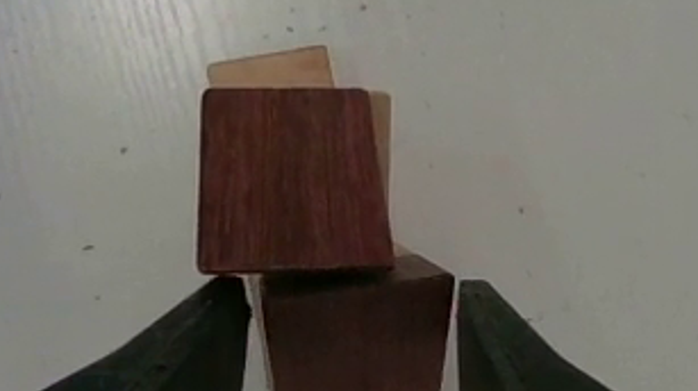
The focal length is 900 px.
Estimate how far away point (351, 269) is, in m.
0.145
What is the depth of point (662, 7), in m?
0.247
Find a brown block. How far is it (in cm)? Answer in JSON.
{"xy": [289, 189], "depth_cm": 14.5}
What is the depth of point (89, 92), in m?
0.225
